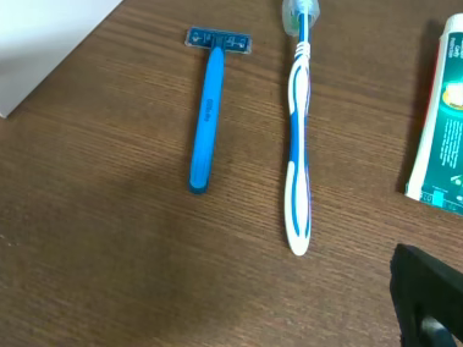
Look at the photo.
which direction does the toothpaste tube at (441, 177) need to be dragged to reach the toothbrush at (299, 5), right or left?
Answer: left
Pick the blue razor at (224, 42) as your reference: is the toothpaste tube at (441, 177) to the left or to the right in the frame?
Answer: right
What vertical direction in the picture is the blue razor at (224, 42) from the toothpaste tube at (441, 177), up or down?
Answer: up
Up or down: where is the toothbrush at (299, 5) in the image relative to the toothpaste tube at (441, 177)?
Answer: up
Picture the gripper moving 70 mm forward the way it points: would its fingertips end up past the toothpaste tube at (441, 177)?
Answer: nope
